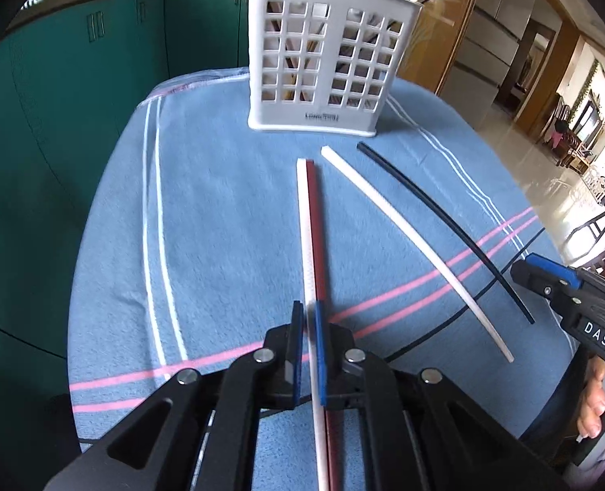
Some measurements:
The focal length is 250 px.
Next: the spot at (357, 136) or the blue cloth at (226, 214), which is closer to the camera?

the blue cloth at (226, 214)

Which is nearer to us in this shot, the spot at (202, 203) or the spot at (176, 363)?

the spot at (176, 363)

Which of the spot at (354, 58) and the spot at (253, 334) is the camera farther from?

the spot at (354, 58)

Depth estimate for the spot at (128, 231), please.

around 5.8 inches

